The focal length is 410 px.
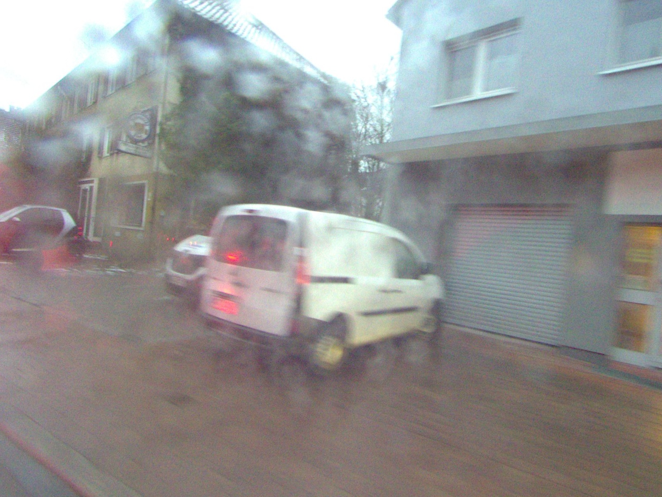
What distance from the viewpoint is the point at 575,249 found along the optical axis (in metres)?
6.29

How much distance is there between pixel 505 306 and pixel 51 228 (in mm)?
12157

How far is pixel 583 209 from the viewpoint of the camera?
6.25 m

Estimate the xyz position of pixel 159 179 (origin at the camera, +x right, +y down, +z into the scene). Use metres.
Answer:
(-5.48, -2.12, 13.21)

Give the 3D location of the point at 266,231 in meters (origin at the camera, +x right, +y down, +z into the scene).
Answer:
(-0.70, -0.17, 4.45)

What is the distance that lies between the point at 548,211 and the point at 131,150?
11780mm

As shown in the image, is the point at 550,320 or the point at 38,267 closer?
the point at 550,320

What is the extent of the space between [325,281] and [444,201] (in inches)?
178

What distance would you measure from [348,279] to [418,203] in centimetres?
423

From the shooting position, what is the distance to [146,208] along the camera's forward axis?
13.7 meters

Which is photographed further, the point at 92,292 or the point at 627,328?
the point at 92,292

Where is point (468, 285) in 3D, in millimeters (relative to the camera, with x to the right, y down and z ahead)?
(2664, 691, 7856)

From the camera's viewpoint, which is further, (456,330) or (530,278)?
(456,330)

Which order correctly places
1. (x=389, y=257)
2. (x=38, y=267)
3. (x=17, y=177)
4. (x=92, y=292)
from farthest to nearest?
(x=17, y=177)
(x=38, y=267)
(x=92, y=292)
(x=389, y=257)

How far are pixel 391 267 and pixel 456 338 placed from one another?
2447mm

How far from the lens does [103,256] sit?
1472 cm

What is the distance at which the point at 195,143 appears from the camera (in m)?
13.5

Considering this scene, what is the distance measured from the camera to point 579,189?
248 inches

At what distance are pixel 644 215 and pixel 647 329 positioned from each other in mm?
1556

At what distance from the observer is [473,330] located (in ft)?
24.9

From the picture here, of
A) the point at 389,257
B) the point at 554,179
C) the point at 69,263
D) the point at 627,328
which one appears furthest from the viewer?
the point at 69,263

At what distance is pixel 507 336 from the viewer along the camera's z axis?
722 centimetres

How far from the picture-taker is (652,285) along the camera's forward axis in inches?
227
